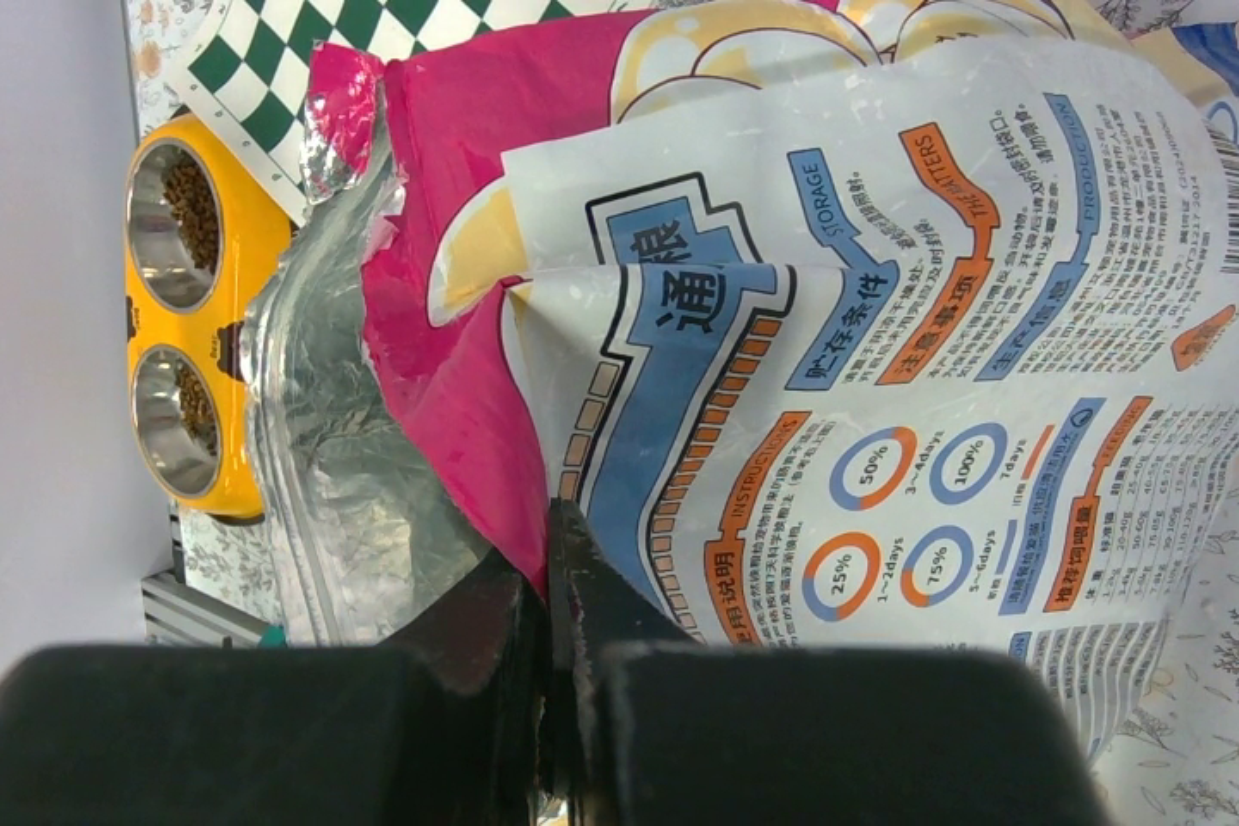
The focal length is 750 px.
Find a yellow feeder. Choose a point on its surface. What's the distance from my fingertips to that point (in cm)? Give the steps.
Where the fingertips would meet: pixel (546, 513), depth: about 14.9 cm
Yellow feeder: pixel (186, 300), depth: about 62.6 cm
Ahead = object depth - fingertip depth = 62.6 - 14.9 = 47.7 cm
Right of the fingertips: about -30.7 cm
Down from the fingertips: about -12.1 cm
Straight-line distance = sqrt(ahead^2 + right^2 + down^2) = sqrt(47.7^2 + (-30.7)^2 + (-12.1)^2) = 58.0 cm
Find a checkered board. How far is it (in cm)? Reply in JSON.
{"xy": [236, 78], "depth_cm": 58.9}
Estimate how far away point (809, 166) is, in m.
0.168
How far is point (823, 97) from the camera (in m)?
0.171
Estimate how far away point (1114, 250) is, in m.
0.194
